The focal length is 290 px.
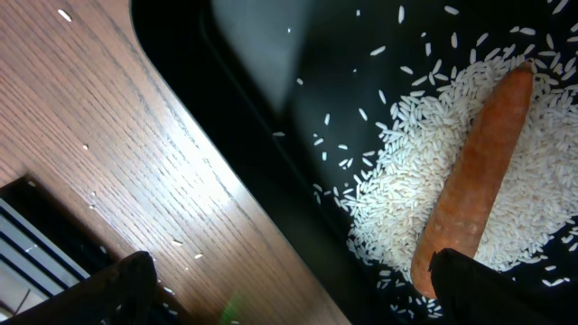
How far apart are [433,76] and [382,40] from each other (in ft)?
0.097

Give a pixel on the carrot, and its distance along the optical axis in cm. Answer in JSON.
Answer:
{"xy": [474, 181], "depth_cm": 13.7}

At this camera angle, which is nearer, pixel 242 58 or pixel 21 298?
pixel 242 58

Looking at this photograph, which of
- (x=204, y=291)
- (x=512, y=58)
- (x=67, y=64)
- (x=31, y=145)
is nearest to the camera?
(x=512, y=58)

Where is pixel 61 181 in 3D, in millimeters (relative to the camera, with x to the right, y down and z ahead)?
(-154, 12, 195)

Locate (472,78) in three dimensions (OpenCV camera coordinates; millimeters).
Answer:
(85, -39, 136)

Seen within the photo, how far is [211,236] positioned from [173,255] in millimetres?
37

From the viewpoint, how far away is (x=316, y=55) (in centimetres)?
14.0

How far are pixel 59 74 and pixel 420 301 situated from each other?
26.6 centimetres

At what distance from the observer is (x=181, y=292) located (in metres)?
0.230

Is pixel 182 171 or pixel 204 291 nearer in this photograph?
pixel 182 171

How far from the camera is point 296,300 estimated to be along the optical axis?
219 millimetres

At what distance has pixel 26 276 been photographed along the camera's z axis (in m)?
0.212

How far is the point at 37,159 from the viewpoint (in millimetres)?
189

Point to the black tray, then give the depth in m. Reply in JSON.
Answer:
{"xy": [244, 99], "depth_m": 0.152}

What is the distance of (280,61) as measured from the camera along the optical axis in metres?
0.144

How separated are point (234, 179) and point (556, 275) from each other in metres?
0.209

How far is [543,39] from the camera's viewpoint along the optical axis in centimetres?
12.7

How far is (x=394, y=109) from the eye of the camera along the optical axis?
147 mm
